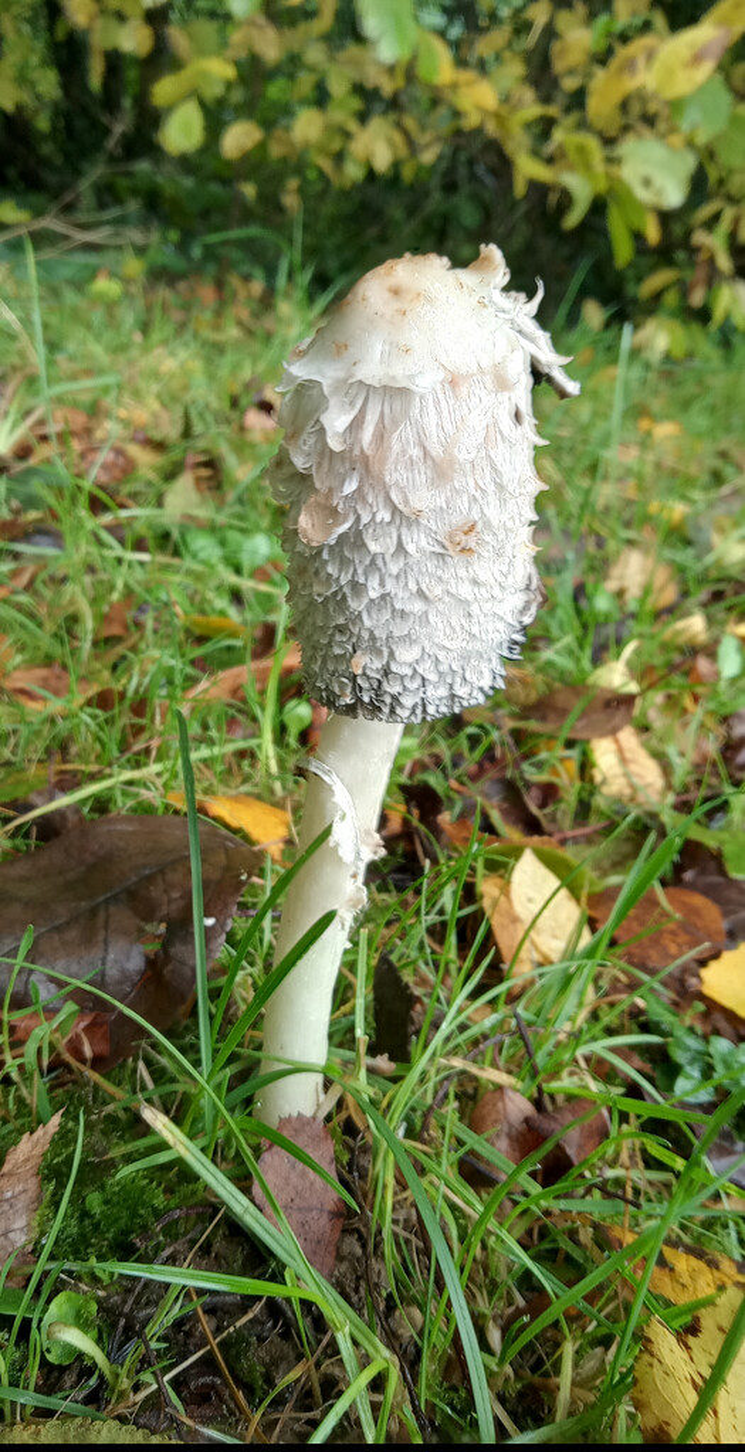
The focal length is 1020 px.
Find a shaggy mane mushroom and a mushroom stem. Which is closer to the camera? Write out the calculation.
Shaggy mane mushroom: pixel (396, 565), depth: about 19.5 cm
Mushroom stem: pixel (318, 894), depth: about 24.1 cm
Compare the depths: 19.5 < 24.1
Answer: shaggy mane mushroom
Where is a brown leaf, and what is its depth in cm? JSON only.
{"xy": [304, 1190], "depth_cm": 23.4}
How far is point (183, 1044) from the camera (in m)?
0.262
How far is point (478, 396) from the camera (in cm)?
19.0
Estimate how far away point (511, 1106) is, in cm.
26.1
